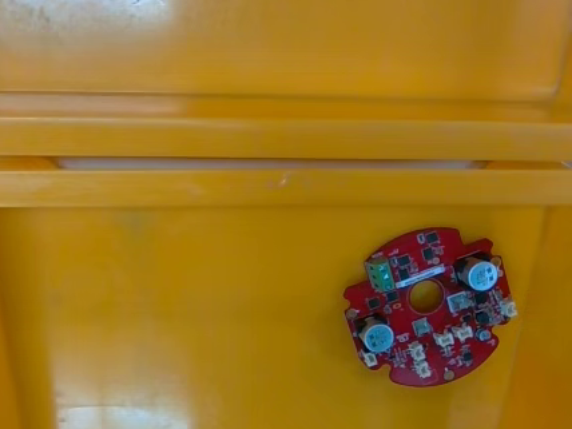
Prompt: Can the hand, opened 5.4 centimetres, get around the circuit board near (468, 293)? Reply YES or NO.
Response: NO

